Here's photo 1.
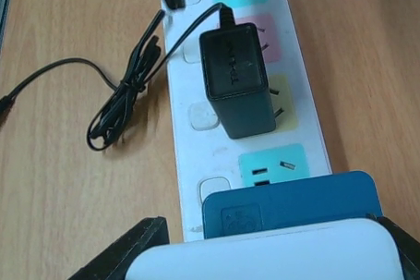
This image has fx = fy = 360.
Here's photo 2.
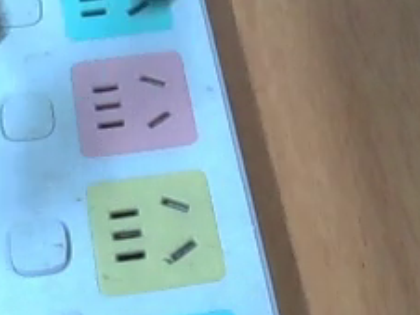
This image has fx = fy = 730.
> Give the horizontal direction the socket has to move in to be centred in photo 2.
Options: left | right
right
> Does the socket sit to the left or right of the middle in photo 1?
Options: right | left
right
